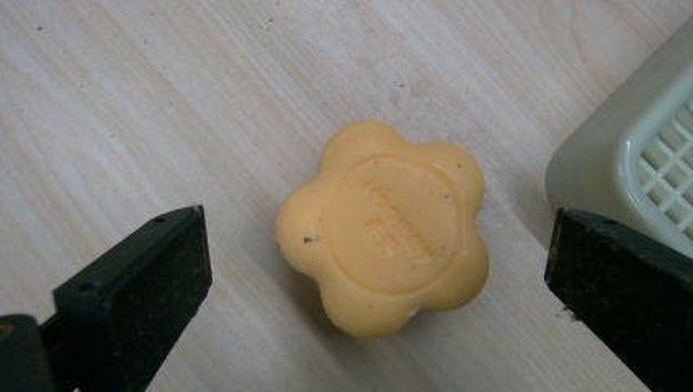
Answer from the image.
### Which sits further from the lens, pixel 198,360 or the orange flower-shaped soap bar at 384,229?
pixel 198,360

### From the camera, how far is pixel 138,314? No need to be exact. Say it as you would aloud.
sixty-three millimetres

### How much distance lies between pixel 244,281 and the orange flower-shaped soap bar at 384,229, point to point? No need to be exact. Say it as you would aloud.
sixty-one millimetres

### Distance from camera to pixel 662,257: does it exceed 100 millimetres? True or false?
false

